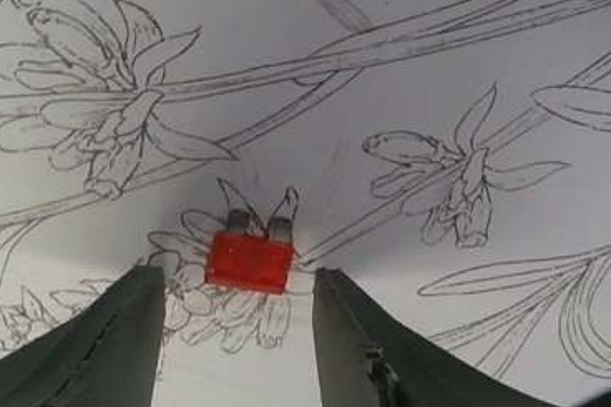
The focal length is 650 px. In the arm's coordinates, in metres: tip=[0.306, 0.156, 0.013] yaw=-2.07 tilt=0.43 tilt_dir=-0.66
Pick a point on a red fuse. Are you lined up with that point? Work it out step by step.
Red fuse: at (244, 259)
Spot straight below the gripper: (222, 283)
Error right in the image ≈ 0.006 m
Error up in the image ≈ 0.006 m
Image right, in the arm's axes = (cos(yaw), sin(yaw)) = (cos(-2.07), sin(-2.07)) = (-0.479, -0.878)
Image up, in the arm's axes = (-sin(yaw), cos(yaw)) = (0.878, -0.479)
Move = error right * image right + error up * image up = 0.006 * (-0.479, -0.878) + 0.006 * (0.878, -0.479) = (0.002, -0.008) m
Goal = tip + move = (0.306, 0.156) + (0.002, -0.008) = (0.308, 0.148) m
Distance to move = sqrt(0.002^2 + (-0.008)^2) = 0.008 m
Lined up (within 0.02 m)? 0.008 < 0.02, so yes
